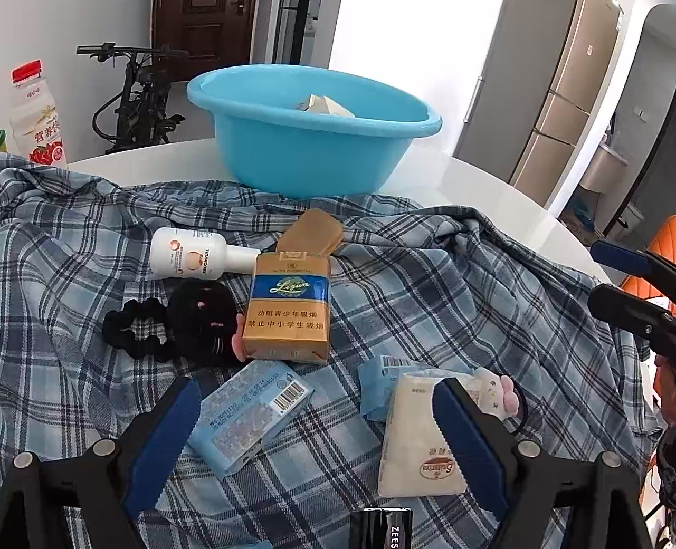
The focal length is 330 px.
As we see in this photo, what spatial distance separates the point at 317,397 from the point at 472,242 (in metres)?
0.212

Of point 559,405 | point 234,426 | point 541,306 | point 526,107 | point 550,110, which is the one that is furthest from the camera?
point 526,107

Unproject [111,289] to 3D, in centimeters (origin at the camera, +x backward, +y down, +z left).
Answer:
(-21.9, 1.0, 18.5)

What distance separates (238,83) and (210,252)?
30.1cm

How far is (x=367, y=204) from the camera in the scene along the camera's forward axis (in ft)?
1.153

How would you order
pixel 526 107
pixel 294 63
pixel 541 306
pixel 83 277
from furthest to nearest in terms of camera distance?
pixel 294 63, pixel 526 107, pixel 541 306, pixel 83 277

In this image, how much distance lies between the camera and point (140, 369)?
0.179 meters

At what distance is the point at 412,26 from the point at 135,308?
1.740m

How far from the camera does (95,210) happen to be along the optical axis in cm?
25.6

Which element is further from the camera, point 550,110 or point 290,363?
point 550,110

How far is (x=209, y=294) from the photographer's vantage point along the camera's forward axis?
202 mm

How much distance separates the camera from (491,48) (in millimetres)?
1390

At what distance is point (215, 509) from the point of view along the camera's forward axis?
0.138 metres

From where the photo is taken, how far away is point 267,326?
7.43 inches

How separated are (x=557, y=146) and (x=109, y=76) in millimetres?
2844

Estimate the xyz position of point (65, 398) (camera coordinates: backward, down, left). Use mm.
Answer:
(-143, 79, 177)

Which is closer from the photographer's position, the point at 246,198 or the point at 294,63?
the point at 246,198

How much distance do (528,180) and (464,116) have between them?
1.861ft

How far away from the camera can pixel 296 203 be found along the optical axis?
0.321 m

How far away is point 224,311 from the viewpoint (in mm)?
199

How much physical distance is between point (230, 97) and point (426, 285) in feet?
1.155

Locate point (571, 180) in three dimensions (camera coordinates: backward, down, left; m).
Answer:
(-1.827, -0.700, -1.693)

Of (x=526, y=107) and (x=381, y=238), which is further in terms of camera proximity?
(x=526, y=107)
